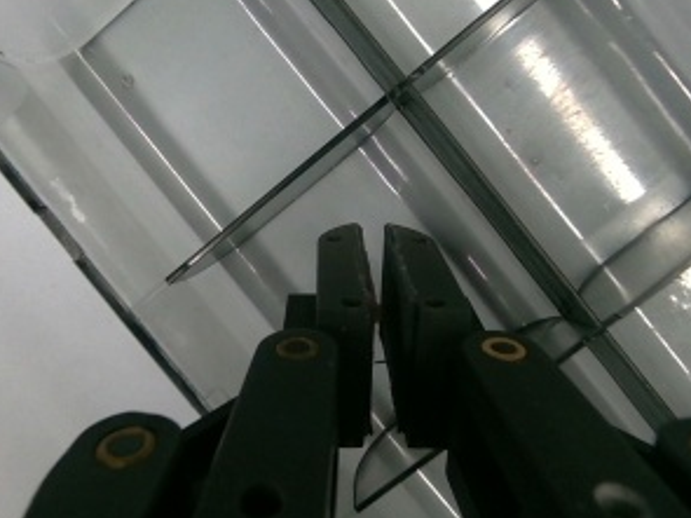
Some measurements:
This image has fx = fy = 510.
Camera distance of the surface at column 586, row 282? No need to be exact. It's roughly 12 centimeters from the lens.
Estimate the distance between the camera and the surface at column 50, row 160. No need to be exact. Looks like 12 centimeters.
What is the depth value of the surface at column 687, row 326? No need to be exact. The camera is 12 centimeters from the surface at column 687, row 326.
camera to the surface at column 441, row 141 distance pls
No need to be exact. About 12 centimeters from the camera.
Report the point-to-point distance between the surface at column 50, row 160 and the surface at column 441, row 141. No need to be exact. ~9 centimeters
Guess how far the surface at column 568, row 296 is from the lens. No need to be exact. It's roughly 12 centimeters from the lens.
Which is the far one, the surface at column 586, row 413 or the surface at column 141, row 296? The surface at column 141, row 296 is the more distant one.
